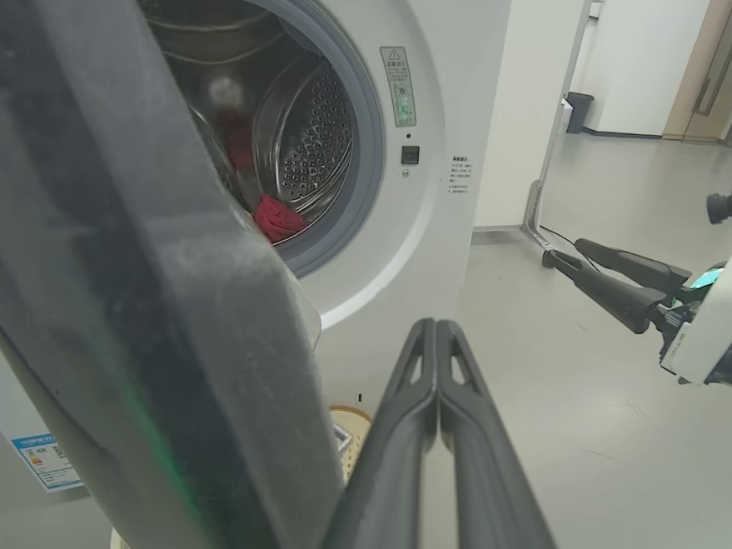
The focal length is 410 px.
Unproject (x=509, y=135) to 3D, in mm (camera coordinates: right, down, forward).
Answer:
(390, -380, 1065)

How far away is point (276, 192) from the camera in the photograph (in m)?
0.56

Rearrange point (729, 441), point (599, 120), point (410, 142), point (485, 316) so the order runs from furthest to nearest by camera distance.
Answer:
point (599, 120) → point (485, 316) → point (729, 441) → point (410, 142)

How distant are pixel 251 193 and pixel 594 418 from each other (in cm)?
67.5

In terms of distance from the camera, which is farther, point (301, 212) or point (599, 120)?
point (599, 120)

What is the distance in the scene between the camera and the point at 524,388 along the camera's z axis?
743 mm

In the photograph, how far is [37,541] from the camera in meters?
0.54

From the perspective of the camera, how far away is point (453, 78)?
400 mm

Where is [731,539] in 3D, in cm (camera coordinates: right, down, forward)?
(51.0, 37.7, 49.9)

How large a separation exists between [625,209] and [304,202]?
1558 mm

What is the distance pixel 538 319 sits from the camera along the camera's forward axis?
92.8cm

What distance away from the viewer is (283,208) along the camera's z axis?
21.46 inches

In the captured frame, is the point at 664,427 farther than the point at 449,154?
Yes

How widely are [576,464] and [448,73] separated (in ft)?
1.96

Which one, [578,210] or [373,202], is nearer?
[373,202]

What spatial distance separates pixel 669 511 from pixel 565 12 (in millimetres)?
1052

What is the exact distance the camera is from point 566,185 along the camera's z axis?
180.4cm

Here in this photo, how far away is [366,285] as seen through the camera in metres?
0.53

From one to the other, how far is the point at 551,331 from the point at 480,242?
0.44 meters

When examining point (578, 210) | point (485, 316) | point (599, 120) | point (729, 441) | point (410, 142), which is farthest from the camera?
point (599, 120)

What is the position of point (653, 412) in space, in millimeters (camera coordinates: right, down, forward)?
(531, 261, 694)

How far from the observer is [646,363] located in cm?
80.2

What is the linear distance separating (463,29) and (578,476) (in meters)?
0.63
